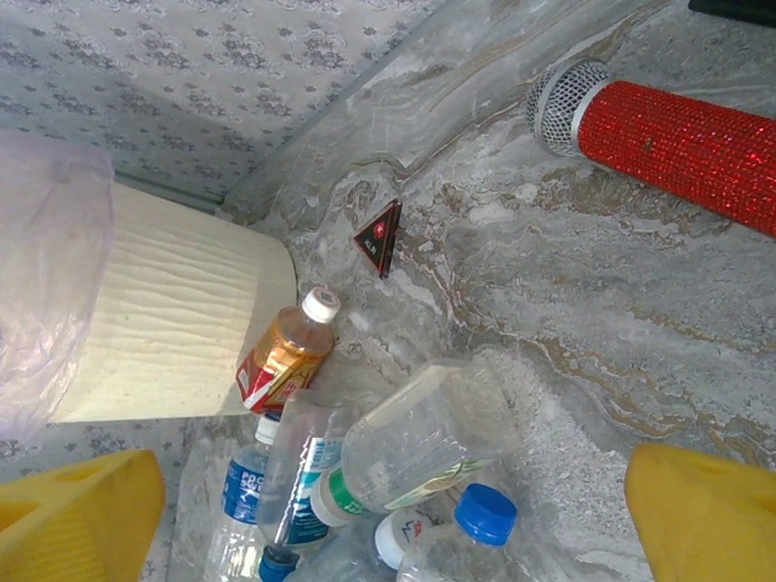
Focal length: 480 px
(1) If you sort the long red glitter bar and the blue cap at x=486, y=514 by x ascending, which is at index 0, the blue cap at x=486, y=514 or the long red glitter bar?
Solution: the blue cap
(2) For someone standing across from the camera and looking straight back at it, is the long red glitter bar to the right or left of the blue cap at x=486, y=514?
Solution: left
